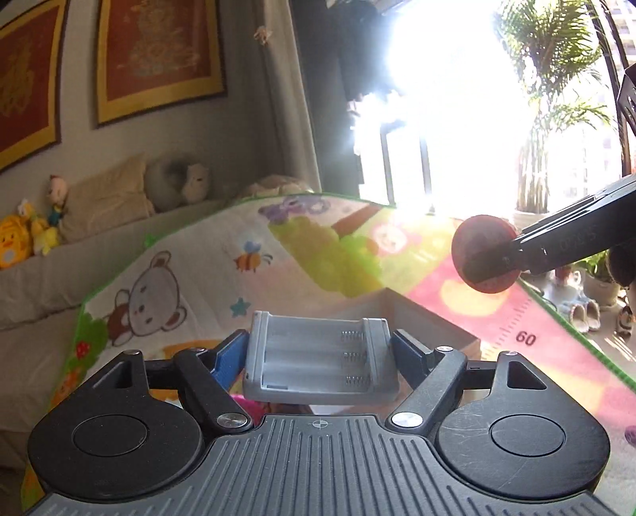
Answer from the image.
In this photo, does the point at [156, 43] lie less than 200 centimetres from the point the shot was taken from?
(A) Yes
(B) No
(A)
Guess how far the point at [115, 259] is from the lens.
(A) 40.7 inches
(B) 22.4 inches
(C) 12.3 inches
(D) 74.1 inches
(A)
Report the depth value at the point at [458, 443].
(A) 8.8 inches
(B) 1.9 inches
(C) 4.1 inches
(B)
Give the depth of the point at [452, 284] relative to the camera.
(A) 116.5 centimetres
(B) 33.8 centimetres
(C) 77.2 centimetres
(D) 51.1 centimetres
(D)
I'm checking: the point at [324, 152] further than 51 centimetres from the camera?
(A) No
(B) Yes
(B)
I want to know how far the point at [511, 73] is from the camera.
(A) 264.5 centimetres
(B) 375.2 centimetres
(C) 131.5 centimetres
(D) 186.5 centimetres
(C)
